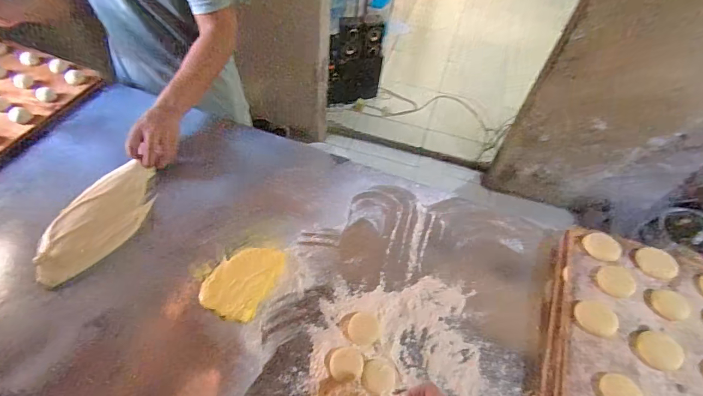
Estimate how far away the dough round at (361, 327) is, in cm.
56.7
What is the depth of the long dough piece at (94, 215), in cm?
65.7
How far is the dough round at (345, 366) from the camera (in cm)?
53.3
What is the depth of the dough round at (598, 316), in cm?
55.0
